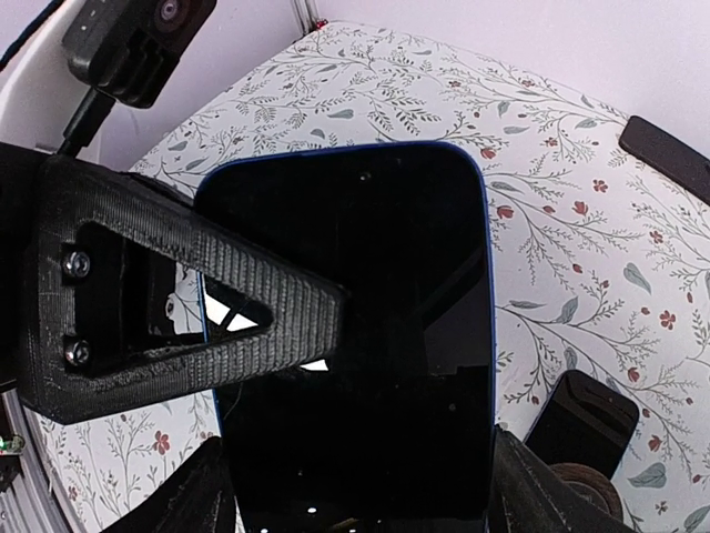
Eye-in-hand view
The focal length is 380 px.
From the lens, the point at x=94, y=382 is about 6.9 cm away.
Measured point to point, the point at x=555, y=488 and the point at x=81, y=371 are 10.8 cm apart.
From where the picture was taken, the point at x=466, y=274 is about 8.6 cm away.
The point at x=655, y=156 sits 30.3 cm from the camera.
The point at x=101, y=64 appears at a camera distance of 7.6 cm.
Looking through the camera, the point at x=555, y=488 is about 6.1 cm away.
